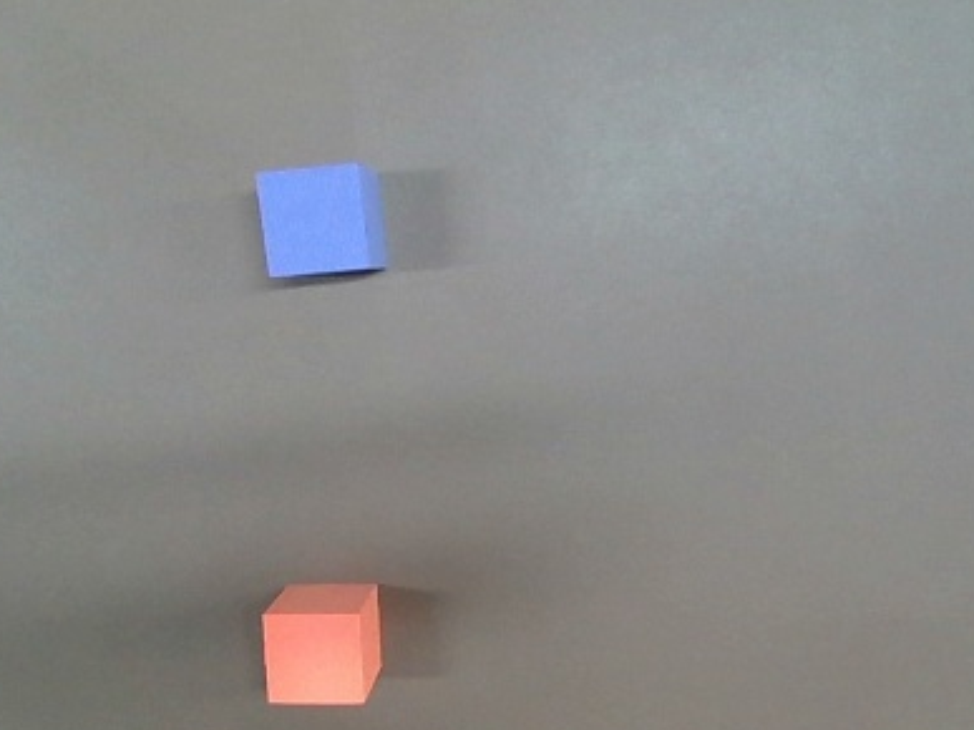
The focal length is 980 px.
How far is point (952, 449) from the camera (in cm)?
63.3
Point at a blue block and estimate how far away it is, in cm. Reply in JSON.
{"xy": [320, 212], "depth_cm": 56.4}
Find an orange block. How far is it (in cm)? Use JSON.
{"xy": [320, 628], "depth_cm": 60.9}
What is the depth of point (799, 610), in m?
0.658
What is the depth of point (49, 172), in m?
0.621
